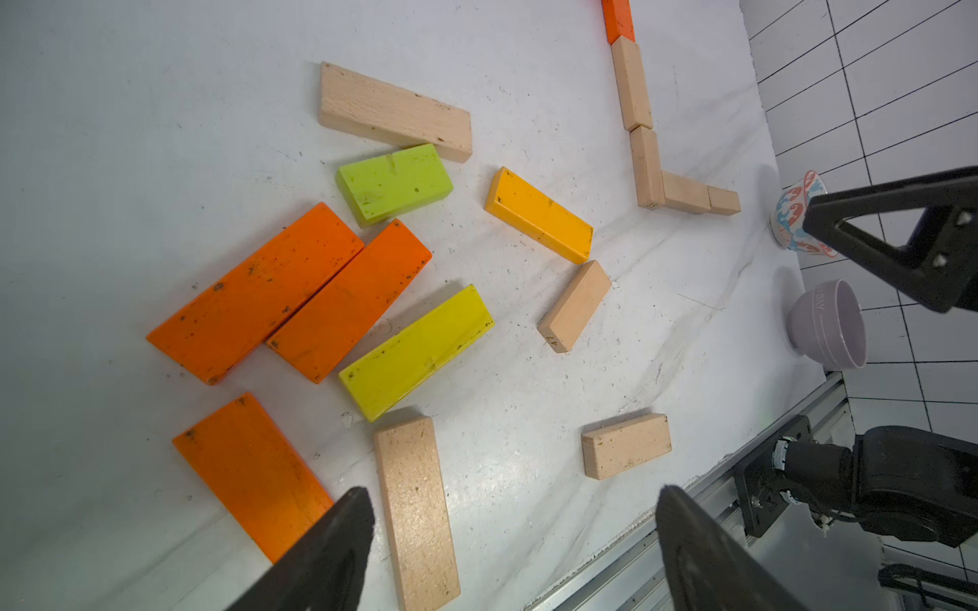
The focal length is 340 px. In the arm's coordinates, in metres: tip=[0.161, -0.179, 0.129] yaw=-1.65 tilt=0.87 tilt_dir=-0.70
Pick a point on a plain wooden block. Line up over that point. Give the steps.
Plain wooden block: at (416, 507)
Spot straight below the gripper: (395, 446)
Gap right in the image ~ 0.013 m
Gap up in the image ~ -0.030 m
Image right, in the arm's axes = (cos(yaw), sin(yaw)) = (cos(-1.65), sin(-1.65)) = (-0.079, -0.997)
Image up, in the arm's axes = (-sin(yaw), cos(yaw)) = (0.997, -0.079)
Move = gap right * image right + gap up * image up = 0.013 * (-0.079, -0.997) + (-0.030) * (0.997, -0.079) = (-0.031, -0.011) m
New position = tip + move = (0.161, -0.179) + (-0.031, -0.011) = (0.130, -0.190) m
Length of the move = sqrt((-0.031)**2 + (-0.011)**2) = 0.033 m
Already lined up (within 0.02 m)? 0.033 >= 0.02, so no
